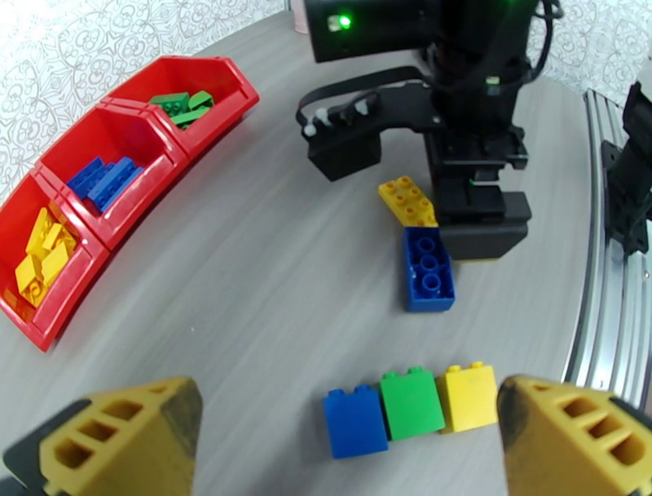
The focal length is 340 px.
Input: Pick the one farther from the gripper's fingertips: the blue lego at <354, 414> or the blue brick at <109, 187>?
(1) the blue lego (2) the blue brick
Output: 2
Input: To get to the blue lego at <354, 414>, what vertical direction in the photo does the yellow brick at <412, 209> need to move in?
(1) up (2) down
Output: 2
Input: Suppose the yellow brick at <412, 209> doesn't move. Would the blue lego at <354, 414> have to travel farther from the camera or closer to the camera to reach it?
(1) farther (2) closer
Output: 1
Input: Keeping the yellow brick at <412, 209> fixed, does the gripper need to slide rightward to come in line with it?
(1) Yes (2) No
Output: 1
